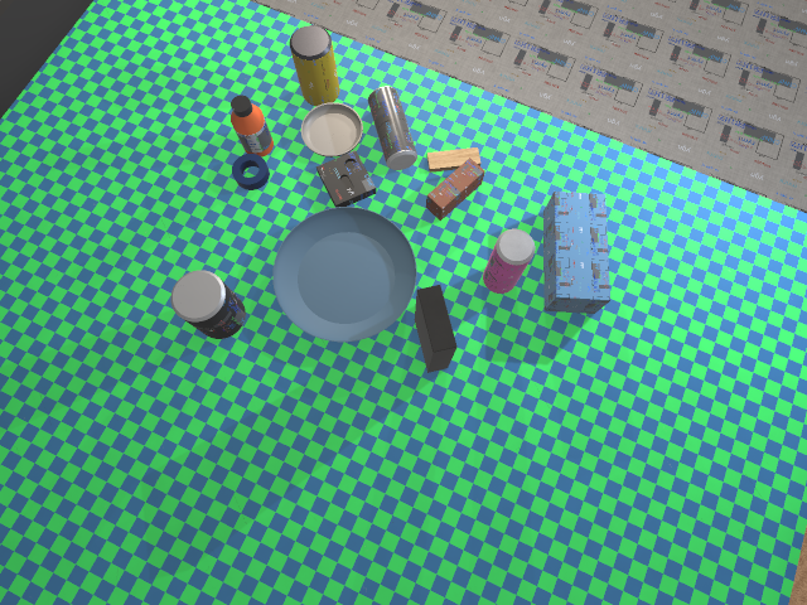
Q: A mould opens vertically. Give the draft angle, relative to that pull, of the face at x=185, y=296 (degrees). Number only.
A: 90
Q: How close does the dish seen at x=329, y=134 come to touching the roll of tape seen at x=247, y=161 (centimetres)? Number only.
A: 7.3
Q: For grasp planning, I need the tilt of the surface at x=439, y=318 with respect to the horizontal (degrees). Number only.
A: 0
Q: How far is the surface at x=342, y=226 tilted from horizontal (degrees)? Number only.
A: 26
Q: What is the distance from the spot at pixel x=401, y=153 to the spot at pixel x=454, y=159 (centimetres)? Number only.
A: 9.8
